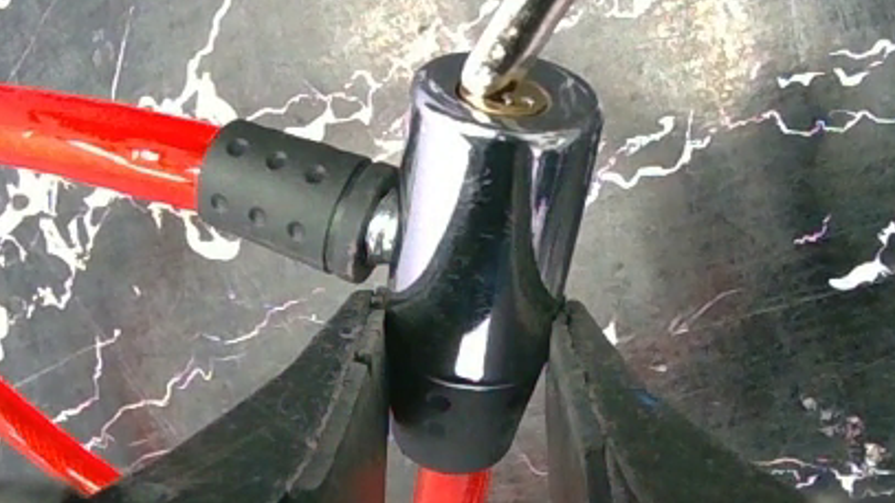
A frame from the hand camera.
Query: Could you tell me the width of the shiny chrome lock barrel near (x=498, y=157)? Give it in millimetres.
Result: 22 mm
Query: Let me know the depth of the shiny chrome lock barrel near (x=498, y=157). Give it in millimetres.
Result: 111 mm
